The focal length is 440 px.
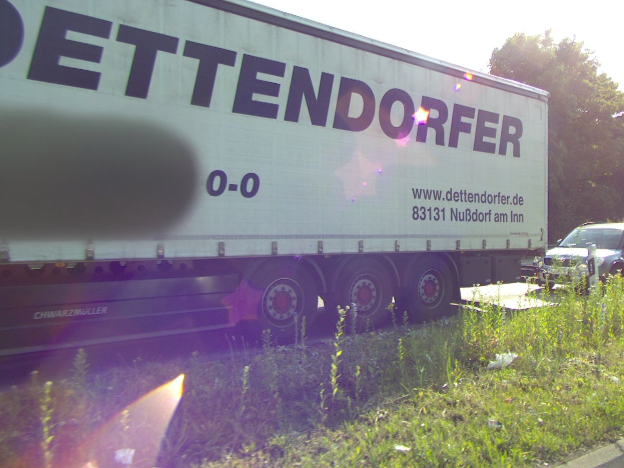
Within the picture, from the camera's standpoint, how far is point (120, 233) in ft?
14.6

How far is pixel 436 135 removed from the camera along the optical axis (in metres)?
6.82

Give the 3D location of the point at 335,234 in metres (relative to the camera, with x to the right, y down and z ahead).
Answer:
(0.33, 0.01, 5.92)

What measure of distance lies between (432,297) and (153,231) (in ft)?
14.4

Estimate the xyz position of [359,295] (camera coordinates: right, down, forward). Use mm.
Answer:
(689, 843, 6262)

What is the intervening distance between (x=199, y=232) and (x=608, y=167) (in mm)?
43718

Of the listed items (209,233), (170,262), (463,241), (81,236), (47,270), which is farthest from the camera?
(463,241)

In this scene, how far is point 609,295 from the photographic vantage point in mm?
6286

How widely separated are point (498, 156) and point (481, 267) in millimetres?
1909

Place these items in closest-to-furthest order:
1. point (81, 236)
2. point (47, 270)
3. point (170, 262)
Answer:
point (81, 236)
point (47, 270)
point (170, 262)

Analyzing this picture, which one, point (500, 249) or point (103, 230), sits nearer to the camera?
point (103, 230)

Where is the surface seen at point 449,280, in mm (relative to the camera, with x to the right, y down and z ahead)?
(2224, 717, 7077)

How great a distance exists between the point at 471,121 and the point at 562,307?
3.31m

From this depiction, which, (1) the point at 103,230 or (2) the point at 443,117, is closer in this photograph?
(1) the point at 103,230

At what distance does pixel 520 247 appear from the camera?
839 centimetres

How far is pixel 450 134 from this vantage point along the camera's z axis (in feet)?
23.3

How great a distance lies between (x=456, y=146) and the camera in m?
7.09

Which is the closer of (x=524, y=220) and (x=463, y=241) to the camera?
(x=463, y=241)

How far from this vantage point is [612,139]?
1288 inches

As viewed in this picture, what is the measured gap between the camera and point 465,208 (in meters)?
7.17

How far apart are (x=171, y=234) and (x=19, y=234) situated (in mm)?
1334

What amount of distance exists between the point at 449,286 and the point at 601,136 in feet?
109

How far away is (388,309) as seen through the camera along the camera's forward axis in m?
7.29
